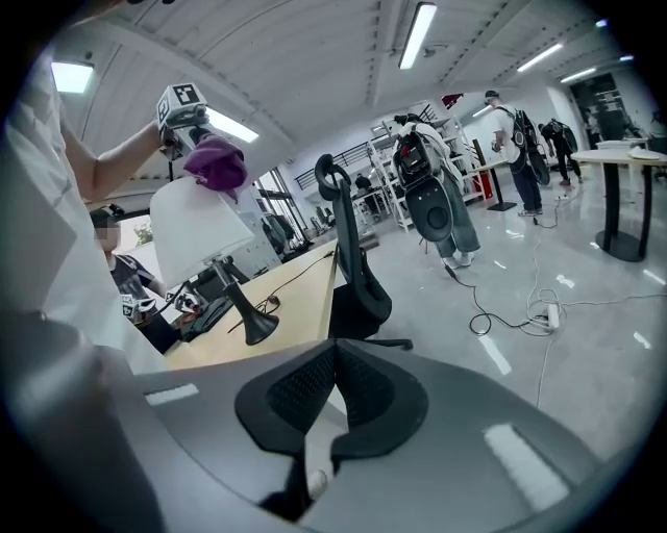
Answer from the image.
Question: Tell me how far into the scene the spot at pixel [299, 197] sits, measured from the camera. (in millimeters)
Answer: 4788 millimeters

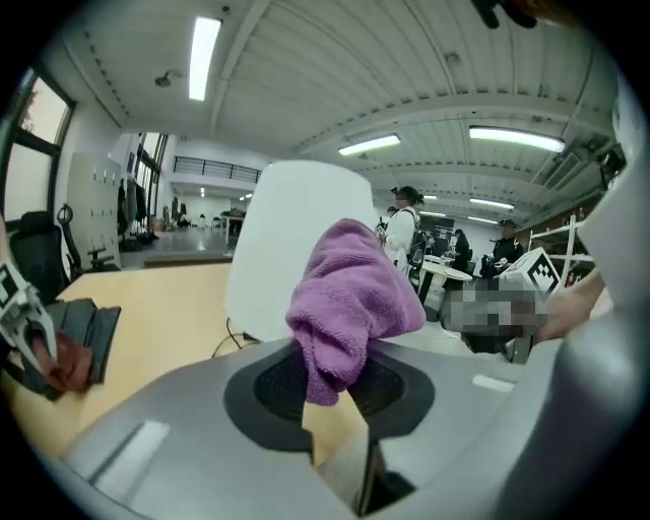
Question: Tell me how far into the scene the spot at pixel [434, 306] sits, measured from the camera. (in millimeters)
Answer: 2315 millimeters

